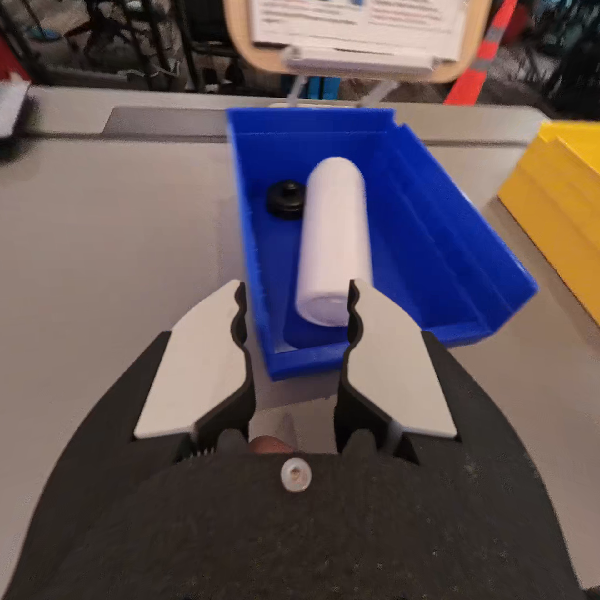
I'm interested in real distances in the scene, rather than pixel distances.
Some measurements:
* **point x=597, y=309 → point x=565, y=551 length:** 40 cm.
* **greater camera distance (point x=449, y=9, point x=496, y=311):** Point x=449, y=9.
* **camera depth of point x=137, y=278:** 28 cm.
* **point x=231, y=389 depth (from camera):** 7 cm.
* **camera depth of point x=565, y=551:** 4 cm.
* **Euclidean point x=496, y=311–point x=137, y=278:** 36 cm.
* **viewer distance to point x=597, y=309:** 30 cm.
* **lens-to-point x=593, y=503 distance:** 21 cm.
